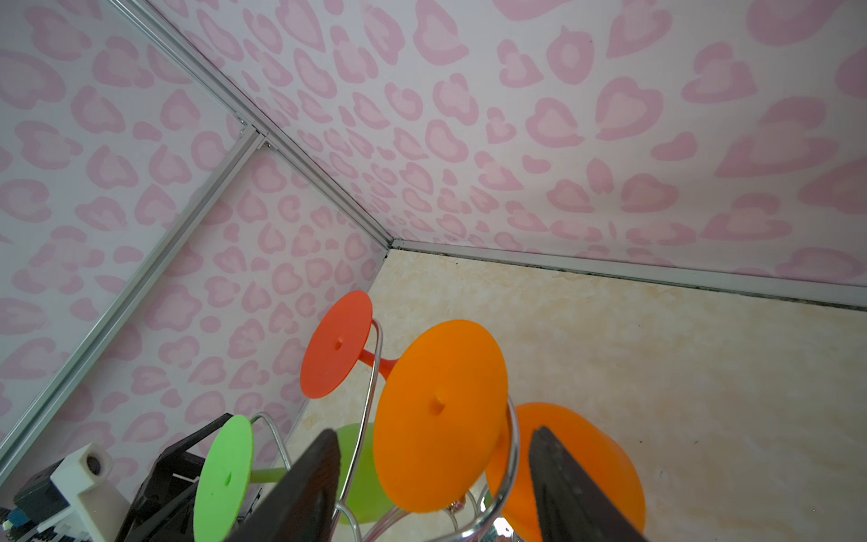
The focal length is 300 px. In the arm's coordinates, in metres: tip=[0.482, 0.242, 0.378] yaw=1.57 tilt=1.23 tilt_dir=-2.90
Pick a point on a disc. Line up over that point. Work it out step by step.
Disc: pixel (341, 334)
Where the gripper would land: (474, 461)
Error right in the picture ~ -0.102 m
Error up in the picture ~ 0.086 m
Picture right, in the arm's axes = (cos(yaw), sin(yaw)) = (cos(1.57), sin(1.57)) = (0.001, 1.000)
Picture up, in the arm's axes = (-sin(yaw), cos(yaw)) = (-1.000, 0.001)
Move = error right * picture right + error up * picture up = -0.102 * (0.001, 1.000) + 0.086 * (-1.000, 0.001) = (-0.086, -0.102) m
Target = tip + move = (0.482, 0.242) + (-0.086, -0.102) = (0.396, 0.140) m
Distance to move = sqrt((-0.086)**2 + (-0.102)**2) = 0.133 m
Lined up before the move (within 0.02 m)? 0.133 >= 0.02, so no
